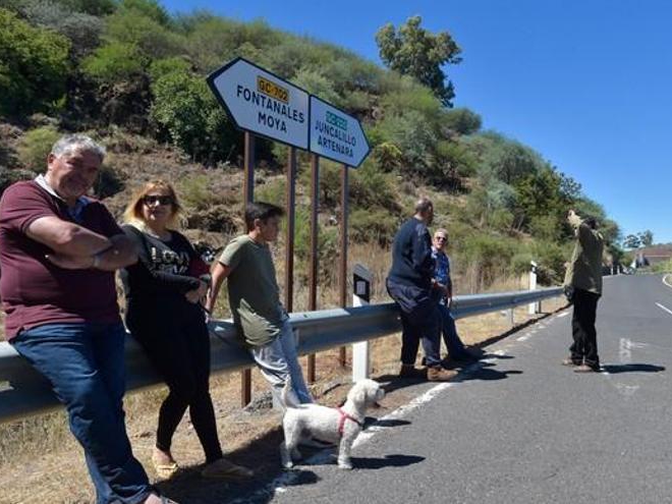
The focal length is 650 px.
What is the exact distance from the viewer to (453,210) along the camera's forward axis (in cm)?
4204

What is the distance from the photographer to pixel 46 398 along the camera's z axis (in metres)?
3.42

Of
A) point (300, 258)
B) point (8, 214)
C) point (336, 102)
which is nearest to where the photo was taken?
point (8, 214)

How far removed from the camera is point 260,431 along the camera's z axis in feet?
17.0

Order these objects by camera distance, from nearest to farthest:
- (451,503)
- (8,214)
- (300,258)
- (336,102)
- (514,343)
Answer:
1. (8,214)
2. (451,503)
3. (514,343)
4. (300,258)
5. (336,102)

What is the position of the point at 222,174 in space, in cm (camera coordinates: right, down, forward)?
(-512, -351, 2999)

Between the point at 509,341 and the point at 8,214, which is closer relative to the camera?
the point at 8,214

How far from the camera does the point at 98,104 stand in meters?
33.7

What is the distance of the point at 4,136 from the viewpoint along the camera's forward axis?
2622cm

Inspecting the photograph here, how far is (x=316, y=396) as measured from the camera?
643cm

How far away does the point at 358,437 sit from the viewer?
500cm

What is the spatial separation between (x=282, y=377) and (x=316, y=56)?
52.3m

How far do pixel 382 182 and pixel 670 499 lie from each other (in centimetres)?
3182

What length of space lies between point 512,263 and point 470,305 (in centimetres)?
2246

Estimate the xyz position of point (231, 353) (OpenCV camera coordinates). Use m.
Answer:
(-0.77, 0.75, 4.88)

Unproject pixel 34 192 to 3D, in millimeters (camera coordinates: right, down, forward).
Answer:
(-1362, -267, 3047)

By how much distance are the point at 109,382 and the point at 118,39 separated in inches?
1568

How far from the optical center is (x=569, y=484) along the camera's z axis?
3.93 metres

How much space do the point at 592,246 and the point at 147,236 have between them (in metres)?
5.95

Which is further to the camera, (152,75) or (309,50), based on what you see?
(309,50)

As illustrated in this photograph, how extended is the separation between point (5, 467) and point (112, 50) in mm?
34798

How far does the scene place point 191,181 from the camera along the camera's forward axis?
25.6 m

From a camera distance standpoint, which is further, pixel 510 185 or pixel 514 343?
pixel 510 185
